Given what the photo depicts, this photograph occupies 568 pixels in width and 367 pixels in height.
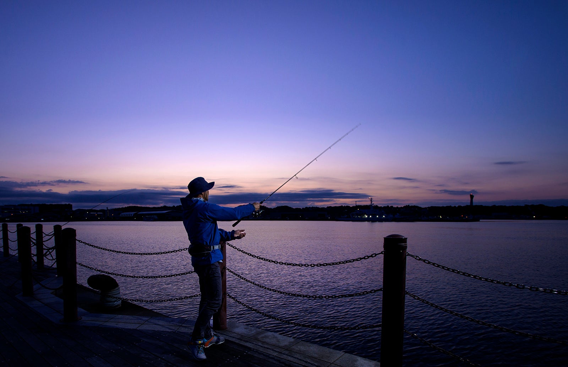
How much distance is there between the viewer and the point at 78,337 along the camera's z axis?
15.7 feet

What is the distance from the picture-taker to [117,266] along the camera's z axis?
22.9 meters

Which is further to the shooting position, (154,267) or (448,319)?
(154,267)

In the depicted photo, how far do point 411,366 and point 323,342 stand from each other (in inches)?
95.1

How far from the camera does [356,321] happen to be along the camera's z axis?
1140 centimetres

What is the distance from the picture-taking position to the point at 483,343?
1001 centimetres

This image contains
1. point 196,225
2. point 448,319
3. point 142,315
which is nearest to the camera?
point 196,225

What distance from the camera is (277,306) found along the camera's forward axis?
42.3ft

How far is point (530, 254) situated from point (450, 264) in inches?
539

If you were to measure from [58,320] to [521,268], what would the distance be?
2972 centimetres

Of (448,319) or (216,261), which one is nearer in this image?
(216,261)

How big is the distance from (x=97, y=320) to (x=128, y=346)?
5.06 feet

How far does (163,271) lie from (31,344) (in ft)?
56.0

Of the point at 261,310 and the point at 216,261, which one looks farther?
the point at 261,310

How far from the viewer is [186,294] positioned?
1415cm

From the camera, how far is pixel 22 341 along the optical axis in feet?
15.1

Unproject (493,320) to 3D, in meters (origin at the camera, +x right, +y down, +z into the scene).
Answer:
(7.80, 5.10, 12.20)

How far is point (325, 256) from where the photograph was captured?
104 feet

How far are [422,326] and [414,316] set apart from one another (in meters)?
1.03

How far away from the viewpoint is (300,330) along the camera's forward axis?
1040 centimetres

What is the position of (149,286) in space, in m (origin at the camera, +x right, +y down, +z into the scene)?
(-6.43, 4.95, 15.66)

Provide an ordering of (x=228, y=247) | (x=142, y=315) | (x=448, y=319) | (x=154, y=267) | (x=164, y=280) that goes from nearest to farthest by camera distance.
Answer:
(x=142, y=315)
(x=448, y=319)
(x=164, y=280)
(x=154, y=267)
(x=228, y=247)

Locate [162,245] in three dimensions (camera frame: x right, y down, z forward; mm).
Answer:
(-15638, 7944, 41938)
